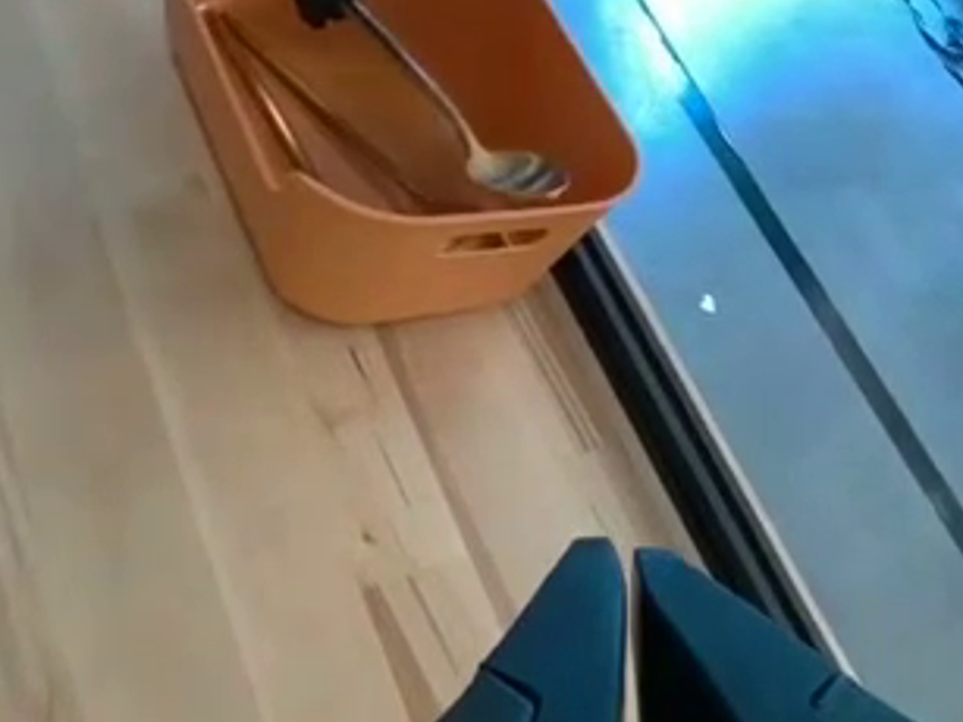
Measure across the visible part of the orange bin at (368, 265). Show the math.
Physical span ≈ 15.3 cm
Opposite edges: (220, 169), (559, 28)
Span in pixels = sqrt((559 - 220)^2 + (169 - 28)^2) = 367 px
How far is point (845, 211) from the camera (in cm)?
228.3
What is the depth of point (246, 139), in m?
0.359
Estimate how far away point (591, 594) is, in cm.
8.8
